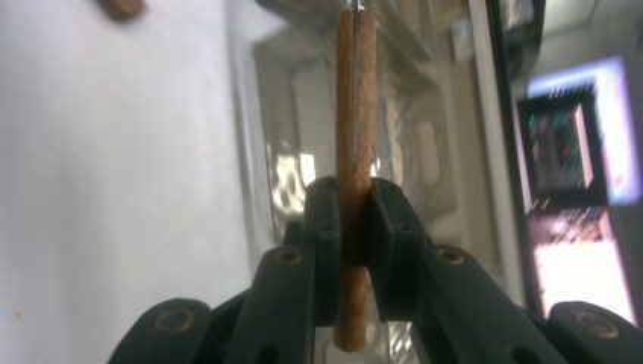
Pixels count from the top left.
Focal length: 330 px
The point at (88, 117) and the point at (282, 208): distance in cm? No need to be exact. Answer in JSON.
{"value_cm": 13}
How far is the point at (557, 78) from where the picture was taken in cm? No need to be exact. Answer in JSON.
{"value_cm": 353}
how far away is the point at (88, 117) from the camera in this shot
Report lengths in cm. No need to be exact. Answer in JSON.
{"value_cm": 14}
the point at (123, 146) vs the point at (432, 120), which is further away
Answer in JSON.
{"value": "point at (432, 120)"}
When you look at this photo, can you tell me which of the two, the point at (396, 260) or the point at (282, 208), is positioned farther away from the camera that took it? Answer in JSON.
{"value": "point at (282, 208)"}
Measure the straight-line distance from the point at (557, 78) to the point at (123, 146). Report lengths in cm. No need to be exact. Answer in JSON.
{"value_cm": 443}
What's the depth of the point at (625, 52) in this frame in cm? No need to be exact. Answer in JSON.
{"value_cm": 324}
